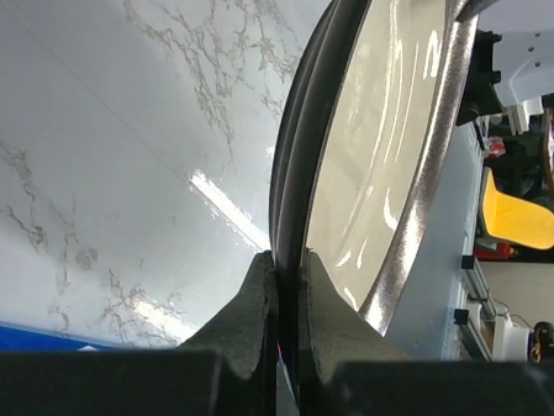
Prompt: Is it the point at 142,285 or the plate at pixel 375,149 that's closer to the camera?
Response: the plate at pixel 375,149

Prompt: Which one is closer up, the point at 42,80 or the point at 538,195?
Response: the point at 42,80

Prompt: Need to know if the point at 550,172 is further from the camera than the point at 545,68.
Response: yes

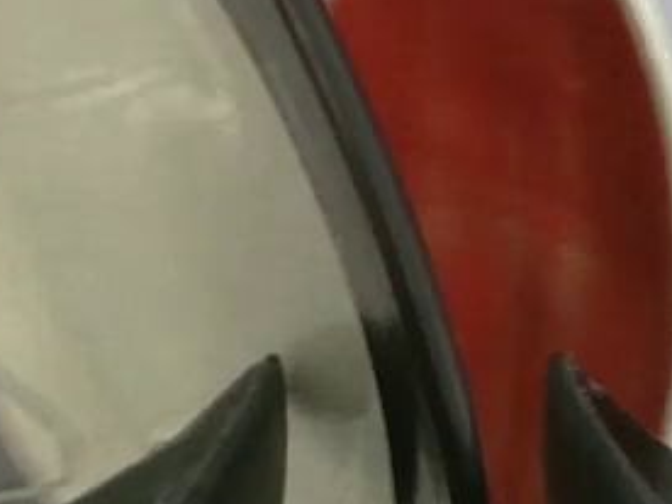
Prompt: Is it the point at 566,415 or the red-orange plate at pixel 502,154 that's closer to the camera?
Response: the point at 566,415

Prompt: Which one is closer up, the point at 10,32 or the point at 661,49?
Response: the point at 661,49

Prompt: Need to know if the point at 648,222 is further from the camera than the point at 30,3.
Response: no

